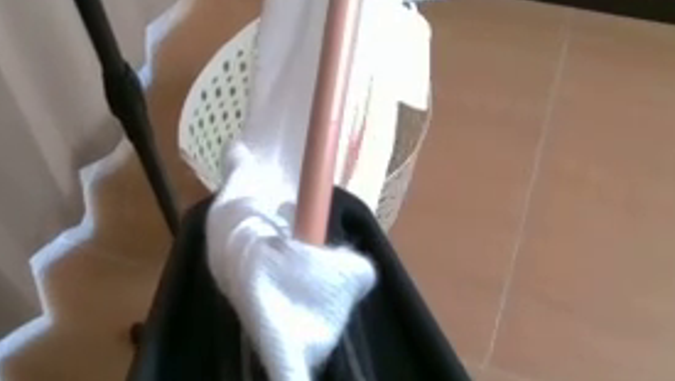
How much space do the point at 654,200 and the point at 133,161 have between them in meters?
0.921

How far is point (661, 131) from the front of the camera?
1.482 metres

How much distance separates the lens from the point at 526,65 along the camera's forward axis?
1.579 m

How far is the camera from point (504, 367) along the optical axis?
51.16 inches

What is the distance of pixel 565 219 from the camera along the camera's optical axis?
141.9 centimetres

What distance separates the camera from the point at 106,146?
146.2 cm

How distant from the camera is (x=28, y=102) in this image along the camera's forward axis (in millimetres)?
1160

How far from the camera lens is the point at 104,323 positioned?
1.338m

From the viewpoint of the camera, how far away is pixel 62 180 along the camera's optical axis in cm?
133.7

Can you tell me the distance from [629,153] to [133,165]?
0.889 m

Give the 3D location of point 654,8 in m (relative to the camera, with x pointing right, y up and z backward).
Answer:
(0.556, 0.323, -1.552)

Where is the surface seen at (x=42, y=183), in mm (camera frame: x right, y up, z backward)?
(-492, 14, -1271)

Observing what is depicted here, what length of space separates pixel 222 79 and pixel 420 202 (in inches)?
16.74

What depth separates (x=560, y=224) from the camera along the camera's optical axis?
4.639 feet

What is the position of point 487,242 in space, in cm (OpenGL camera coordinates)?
(24.8, -9.0, -141.1)

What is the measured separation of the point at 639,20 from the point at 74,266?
1.147 meters
